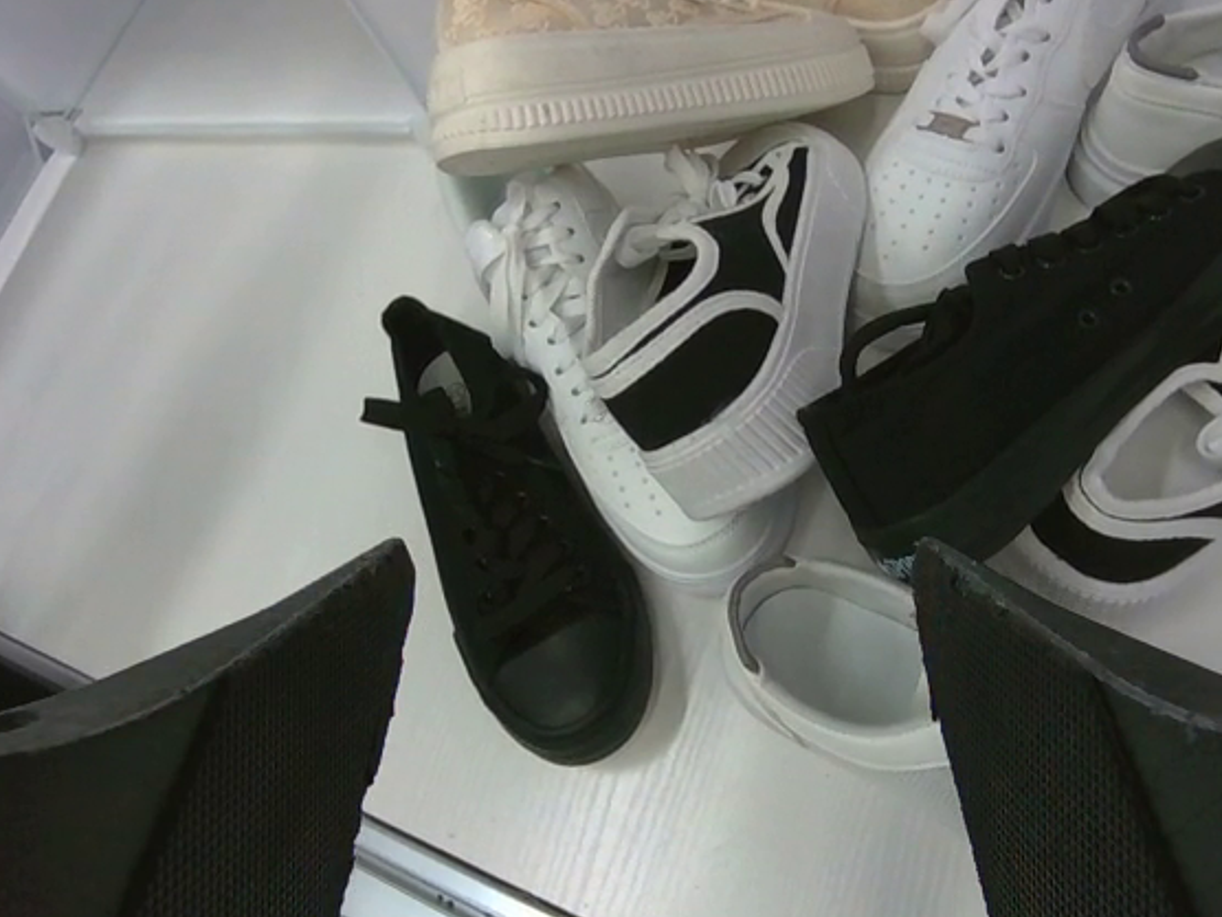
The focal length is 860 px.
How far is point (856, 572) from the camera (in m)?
0.318
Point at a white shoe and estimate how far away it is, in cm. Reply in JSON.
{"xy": [968, 163], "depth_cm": 38.1}
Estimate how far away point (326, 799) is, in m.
0.110
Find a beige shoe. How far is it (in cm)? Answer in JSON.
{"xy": [572, 60], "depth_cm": 34.4}
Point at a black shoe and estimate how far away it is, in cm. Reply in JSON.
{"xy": [543, 594], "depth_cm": 37.6}
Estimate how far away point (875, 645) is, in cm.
35.1
